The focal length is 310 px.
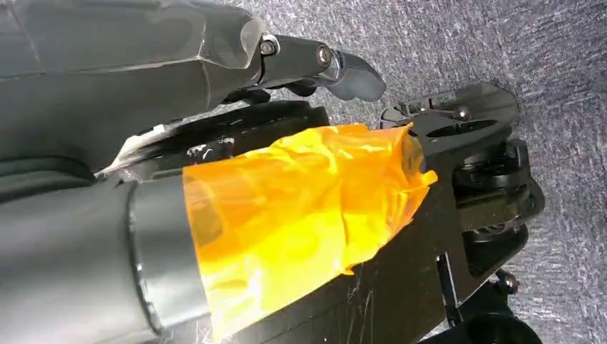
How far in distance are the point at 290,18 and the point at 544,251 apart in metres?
0.530

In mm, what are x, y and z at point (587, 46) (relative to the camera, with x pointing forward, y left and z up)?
(340, -312, 142)

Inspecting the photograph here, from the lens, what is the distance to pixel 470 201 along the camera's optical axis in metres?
0.142

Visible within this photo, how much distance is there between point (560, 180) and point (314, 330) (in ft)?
1.437

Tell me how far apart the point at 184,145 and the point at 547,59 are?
43.7 cm

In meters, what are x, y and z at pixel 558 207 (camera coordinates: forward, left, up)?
(0.406, -0.334, -0.045)

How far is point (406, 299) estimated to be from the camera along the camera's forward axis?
0.121 m

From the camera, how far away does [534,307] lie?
468mm

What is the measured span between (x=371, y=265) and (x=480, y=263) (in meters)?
0.075

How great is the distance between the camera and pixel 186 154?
90 millimetres

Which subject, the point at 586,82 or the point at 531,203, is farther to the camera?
the point at 586,82

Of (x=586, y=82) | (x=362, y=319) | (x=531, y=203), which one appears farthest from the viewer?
(x=586, y=82)

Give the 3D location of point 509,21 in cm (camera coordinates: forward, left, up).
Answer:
(36.6, -24.2, 18.4)

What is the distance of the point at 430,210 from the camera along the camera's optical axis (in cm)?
12.5

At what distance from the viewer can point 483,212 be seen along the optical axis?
137 mm

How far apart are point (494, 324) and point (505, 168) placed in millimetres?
131

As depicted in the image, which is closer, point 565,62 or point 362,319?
point 362,319

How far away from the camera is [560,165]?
389 millimetres

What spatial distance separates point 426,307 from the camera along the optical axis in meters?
0.127

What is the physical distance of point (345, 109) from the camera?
1.702ft

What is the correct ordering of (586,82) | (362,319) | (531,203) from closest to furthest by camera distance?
1. (362,319)
2. (531,203)
3. (586,82)

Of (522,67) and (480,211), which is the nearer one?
(480,211)

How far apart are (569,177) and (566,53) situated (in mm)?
153
